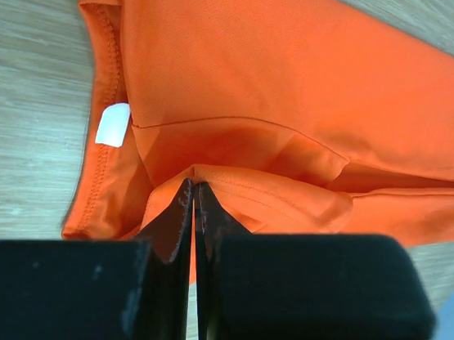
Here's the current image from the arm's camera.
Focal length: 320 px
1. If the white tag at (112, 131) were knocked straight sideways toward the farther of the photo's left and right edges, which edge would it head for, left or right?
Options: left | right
right
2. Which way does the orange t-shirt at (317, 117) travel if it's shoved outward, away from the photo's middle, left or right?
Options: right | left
right
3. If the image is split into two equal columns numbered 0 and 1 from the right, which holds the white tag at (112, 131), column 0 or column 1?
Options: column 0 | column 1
column 1
